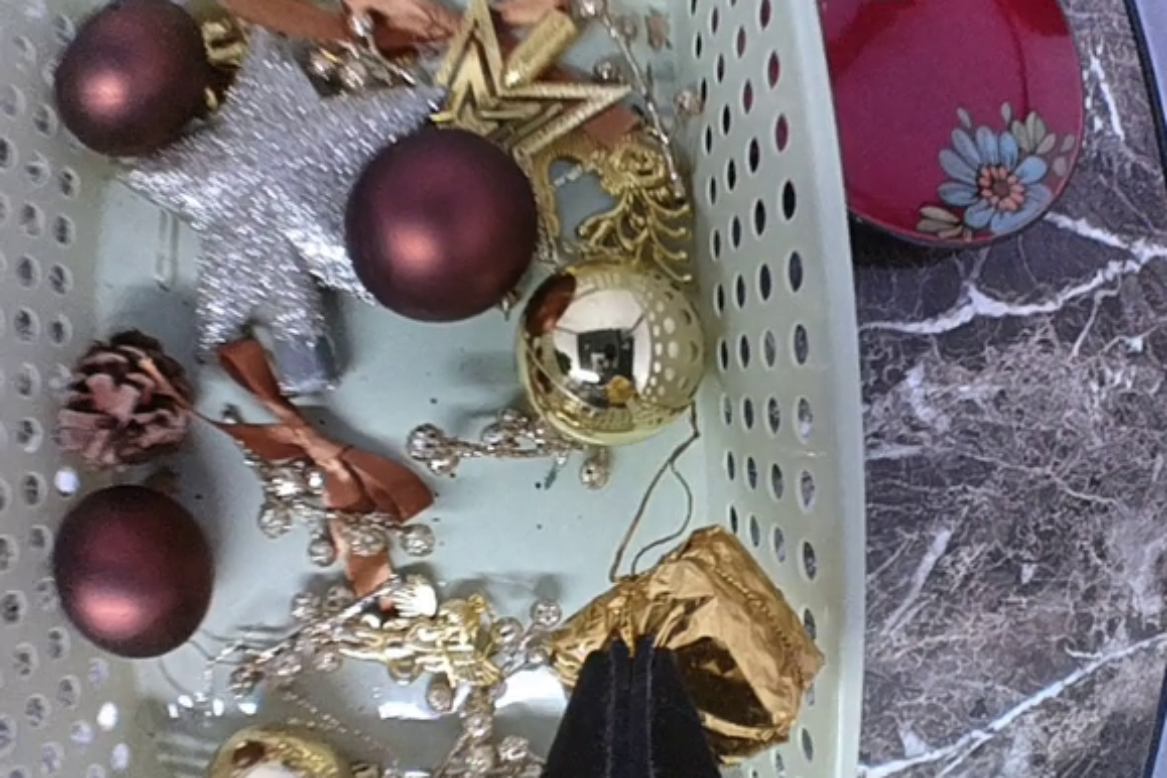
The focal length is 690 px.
**If you stood opposite the camera facing the lens, which side is the star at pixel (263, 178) on, right or left? Format: JSON**
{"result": "right"}

**When rendering a z-buffer whose values increase with distance from the camera, which has the smaller value, the red disc or the dark red bauble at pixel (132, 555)? Format: JSON**
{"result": "the dark red bauble"}

**If the red disc were moved to exactly where the dark red bauble is, would it look bigger in the photo? Format: JSON**
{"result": "yes"}

**Which side of centre, right or left, is the only one the red disc is absent from? Format: JSON**
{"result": "left"}

